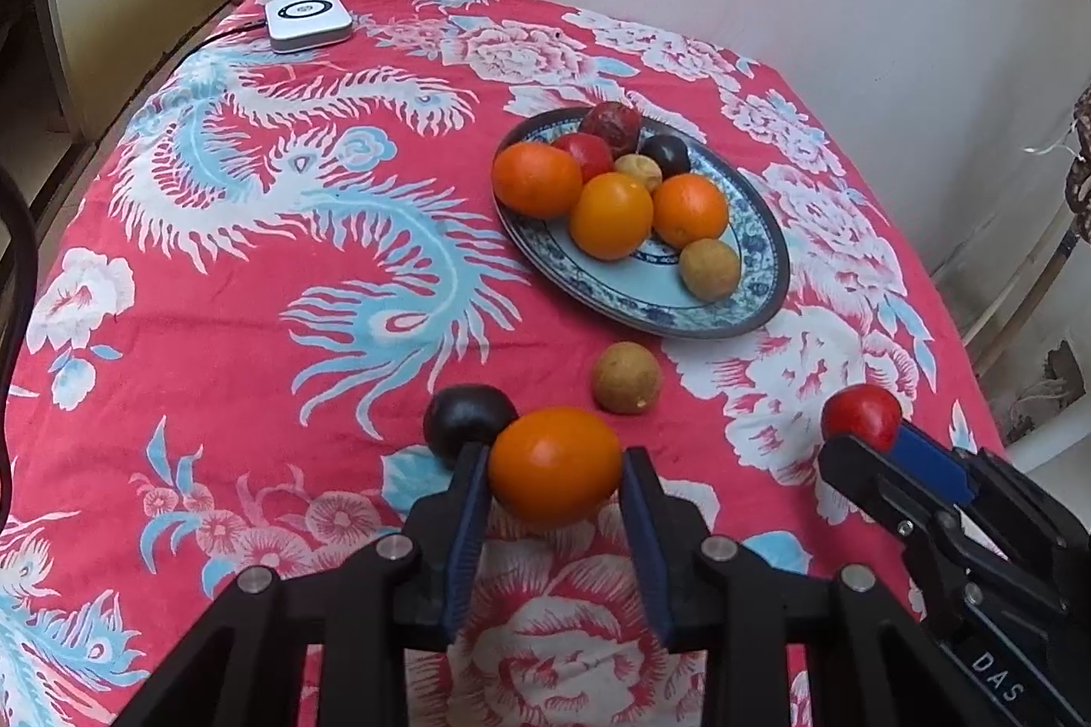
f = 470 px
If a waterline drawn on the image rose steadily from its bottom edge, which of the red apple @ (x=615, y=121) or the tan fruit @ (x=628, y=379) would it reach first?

The tan fruit

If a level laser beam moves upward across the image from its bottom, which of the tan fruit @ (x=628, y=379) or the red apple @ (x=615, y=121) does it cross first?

The tan fruit

